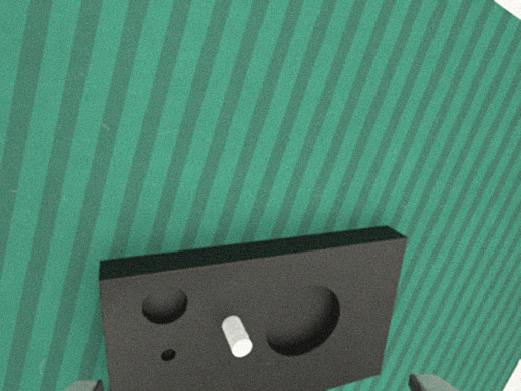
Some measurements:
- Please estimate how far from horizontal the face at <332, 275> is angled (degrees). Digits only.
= 0
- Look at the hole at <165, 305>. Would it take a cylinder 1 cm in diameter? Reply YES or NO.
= YES
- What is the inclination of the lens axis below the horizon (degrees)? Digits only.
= 61
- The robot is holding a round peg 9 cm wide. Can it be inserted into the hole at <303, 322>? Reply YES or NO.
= NO
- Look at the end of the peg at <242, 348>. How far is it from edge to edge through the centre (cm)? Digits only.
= 1
